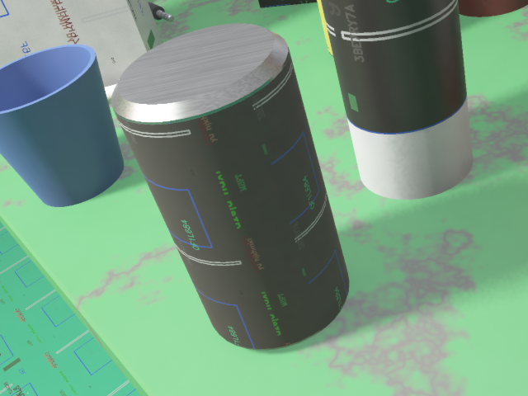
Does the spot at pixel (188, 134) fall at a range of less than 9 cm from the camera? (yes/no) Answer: No.
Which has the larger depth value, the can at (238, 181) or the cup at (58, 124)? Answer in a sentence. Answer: Given the can at (238, 181) and the cup at (58, 124), the farther one from the lens is the cup.
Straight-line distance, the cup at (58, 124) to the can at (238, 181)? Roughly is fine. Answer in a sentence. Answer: Measured point to point, the cup at (58, 124) and the can at (238, 181) are 19 cm apart.
